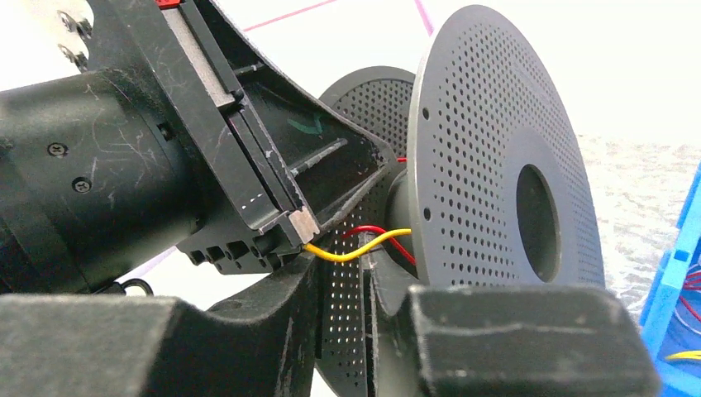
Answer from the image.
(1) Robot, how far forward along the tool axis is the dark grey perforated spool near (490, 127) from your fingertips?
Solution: 1.1 in
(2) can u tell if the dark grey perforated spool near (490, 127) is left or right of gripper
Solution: right
